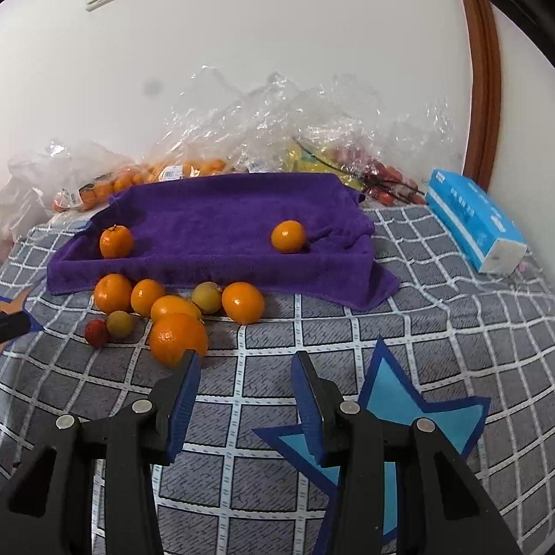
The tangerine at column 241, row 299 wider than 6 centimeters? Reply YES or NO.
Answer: NO
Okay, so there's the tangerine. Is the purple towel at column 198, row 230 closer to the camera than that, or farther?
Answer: Farther
